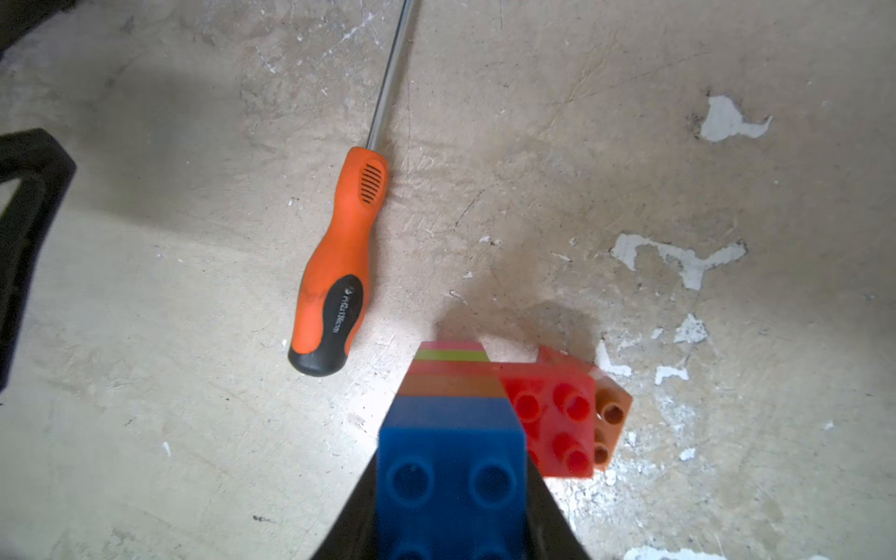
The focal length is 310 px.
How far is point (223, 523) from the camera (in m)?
0.194
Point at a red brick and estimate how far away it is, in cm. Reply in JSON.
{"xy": [551, 421], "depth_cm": 10.9}
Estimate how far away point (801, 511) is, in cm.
15.4
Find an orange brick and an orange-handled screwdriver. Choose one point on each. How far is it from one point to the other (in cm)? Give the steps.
Orange brick: pixel (612, 421), depth ≈ 12.5 cm
Orange-handled screwdriver: pixel (339, 271), depth ≈ 14.9 cm
Difference in the image plane ≈ 12.9 cm
Depth difference = 14.9 − 12.5 = 2.4 cm
Distance = √(difference in the image plane² + depth difference²) = √(12.9² + 2.4²) = 13.1 cm
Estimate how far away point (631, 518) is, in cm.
16.4
